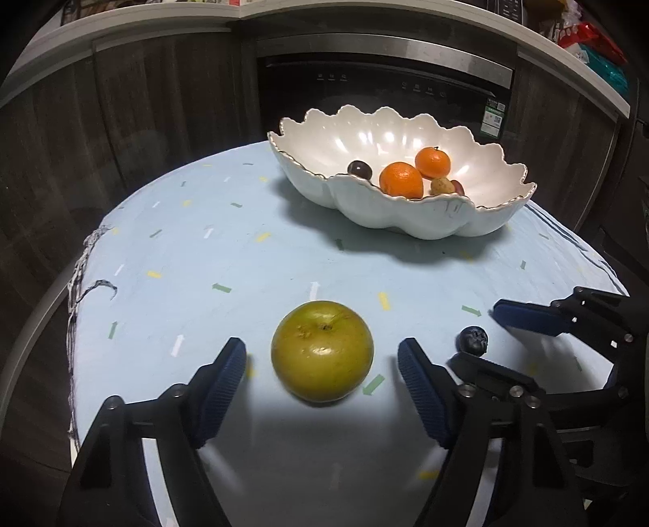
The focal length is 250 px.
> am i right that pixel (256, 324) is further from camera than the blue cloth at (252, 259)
No.
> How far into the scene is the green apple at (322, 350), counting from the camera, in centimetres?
9.4
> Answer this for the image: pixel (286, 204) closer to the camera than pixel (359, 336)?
No.
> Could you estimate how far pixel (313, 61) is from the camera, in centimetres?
40.5
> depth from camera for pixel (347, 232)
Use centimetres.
21.0
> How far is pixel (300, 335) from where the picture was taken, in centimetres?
9.9
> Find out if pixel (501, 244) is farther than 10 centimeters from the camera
Yes.
